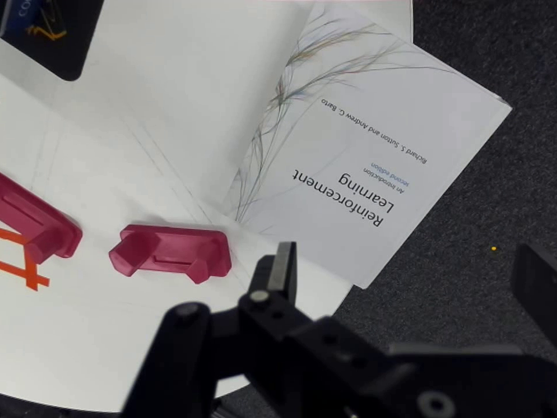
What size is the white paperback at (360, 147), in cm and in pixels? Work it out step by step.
Physical span ≈ 23.3 cm
Edges: (300, 252), (418, 48)
Span in the image = √((418 - 300)² + (252 - 48)²) = 236 px
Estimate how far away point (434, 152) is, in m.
0.355
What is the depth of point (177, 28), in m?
0.381
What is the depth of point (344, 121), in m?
0.355
